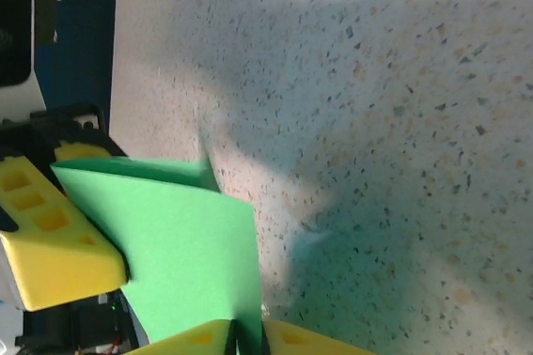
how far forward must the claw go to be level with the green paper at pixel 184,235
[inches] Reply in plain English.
Projected onto the approach axis, the distance from the fingertips to the green paper at pixel 184,235 comes to 0.5 in.
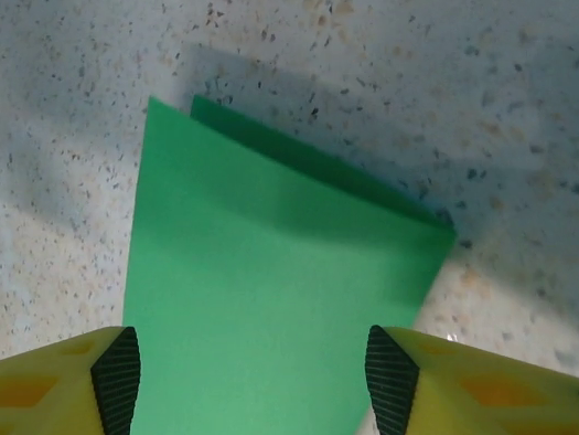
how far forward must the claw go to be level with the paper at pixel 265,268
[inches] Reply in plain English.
Projected onto the approach axis, the distance from the fingertips to the paper at pixel 265,268 comes to 1.8 in.
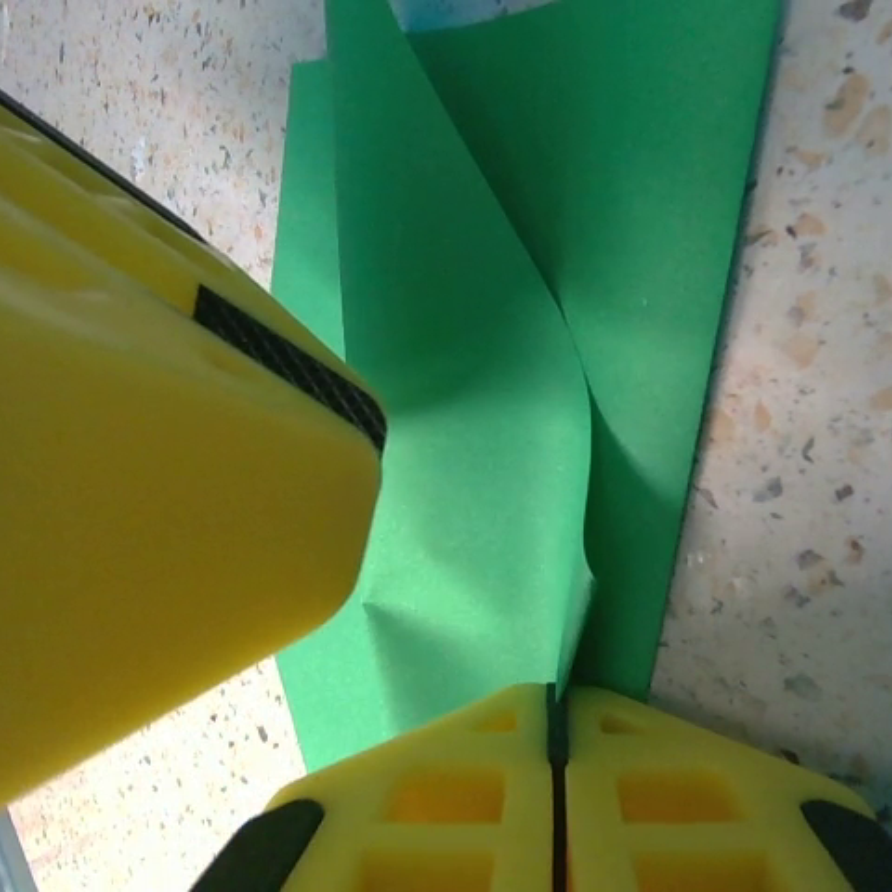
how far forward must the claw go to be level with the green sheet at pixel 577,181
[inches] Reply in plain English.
Projected onto the approach axis, the distance from the fingertips to the green sheet at pixel 577,181 comes to 1.0 in.
